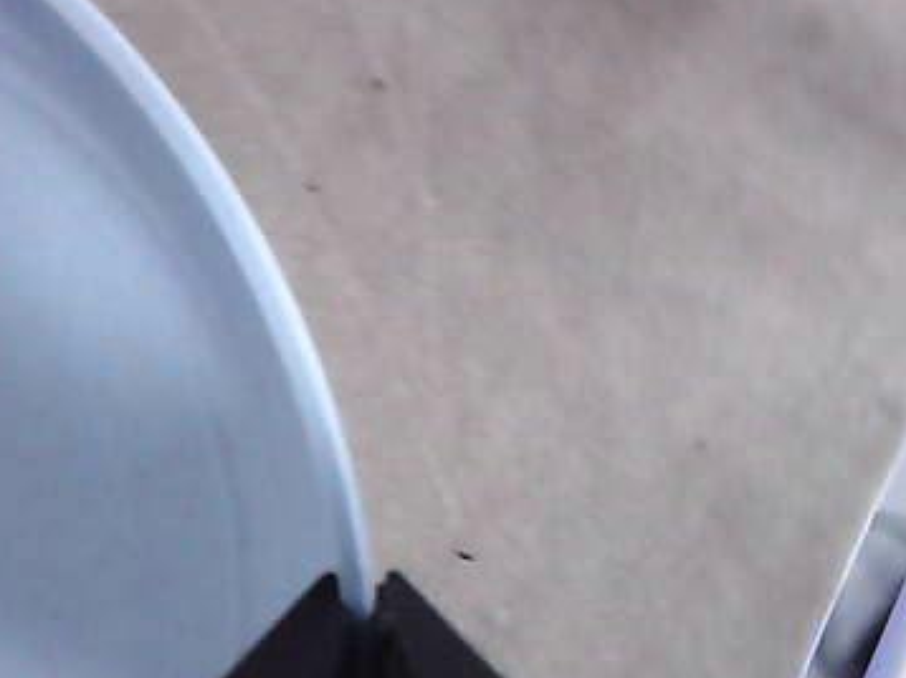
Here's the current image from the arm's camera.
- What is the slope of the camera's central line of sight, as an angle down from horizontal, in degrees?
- 66 deg
